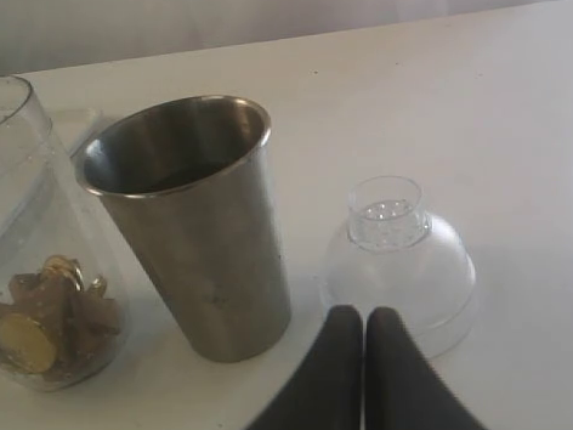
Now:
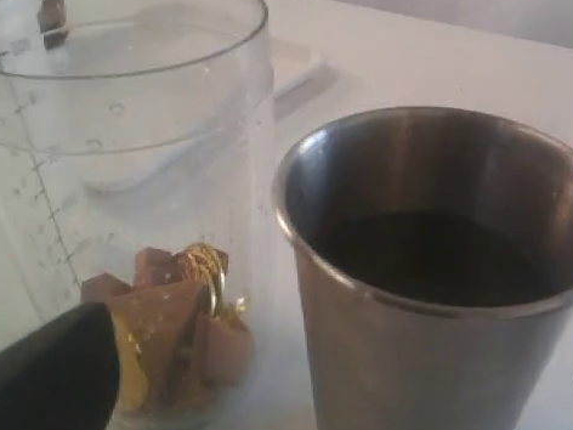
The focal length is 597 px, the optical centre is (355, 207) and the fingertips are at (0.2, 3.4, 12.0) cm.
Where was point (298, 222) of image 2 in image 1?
[101, 188]
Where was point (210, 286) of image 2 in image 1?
[71, 278]
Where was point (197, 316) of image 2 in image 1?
[68, 294]
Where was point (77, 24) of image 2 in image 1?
out of view
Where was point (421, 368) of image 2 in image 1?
[196, 227]
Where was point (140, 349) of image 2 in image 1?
[38, 323]
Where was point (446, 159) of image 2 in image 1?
[175, 133]
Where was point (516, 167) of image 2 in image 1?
[212, 120]
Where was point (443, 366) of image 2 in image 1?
[206, 219]
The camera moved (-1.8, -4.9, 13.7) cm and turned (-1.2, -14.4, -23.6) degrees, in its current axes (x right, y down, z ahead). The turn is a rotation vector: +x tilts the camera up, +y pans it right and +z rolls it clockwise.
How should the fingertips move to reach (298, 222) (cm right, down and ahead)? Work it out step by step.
In image 1: (101, 188)
Lens distortion: small
Without the rotation = (101, 188) rotated by (1.2, 14.4, 23.6) degrees = (289, 113)
Disparity in y = 113 - 222 = -109 px
Pixels from centre = 113 - 207 = -94 px
Depth = (focal length · move down - pixels from centre · move ahead) / disparity = (597 · (-4.9) - (-94) · 13.7) / (-109) = (-2925.3 - (-1287.8)) / (-109) = -1637.5 / (-109) = 15.0 cm
Right of the camera = (x - centre x) · depth / focal length = (298 - 355) · 15.0 / 597 = -1.4 cm
Down from the camera = (y - centre y) · depth / focal length = (222 - 207) · 15.0 / 597 = 0.4 cm
From the fingertips = (right, down, depth) - fingertips = (-1.4, 0.4, 15.0) - (0.2, 3.4, 12.0) = (-1.6, -3.0, 3.0) cm
Would the fingertips close on that exact spot? no
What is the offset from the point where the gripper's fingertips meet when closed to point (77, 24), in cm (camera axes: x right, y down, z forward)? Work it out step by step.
In image 1: out of view, so can't triangulate
Depth by eye ≈ 20.9 cm
Right of the camera ≈ -9.6 cm
Down from the camera ≈ -6.3 cm
From the fingertips = (right, down, depth) - fingertips = (-9.6, -6.3, 20.9) - (0.2, 3.4, 12.0) = (-9.8, -9.7, 8.9) cm
Would the fingertips close on that exact spot? no
